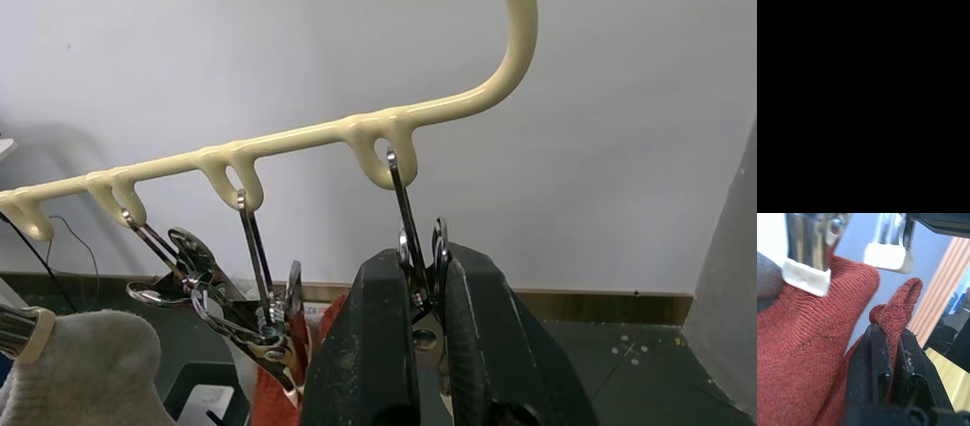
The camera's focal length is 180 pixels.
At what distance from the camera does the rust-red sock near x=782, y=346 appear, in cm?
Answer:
7.4
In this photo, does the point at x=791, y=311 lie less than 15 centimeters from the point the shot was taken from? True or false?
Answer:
true
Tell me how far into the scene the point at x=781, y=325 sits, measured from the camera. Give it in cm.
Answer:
7.6
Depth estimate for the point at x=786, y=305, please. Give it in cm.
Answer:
7.7
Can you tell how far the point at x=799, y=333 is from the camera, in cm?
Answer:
7.2
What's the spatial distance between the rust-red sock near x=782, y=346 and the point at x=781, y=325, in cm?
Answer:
0.9
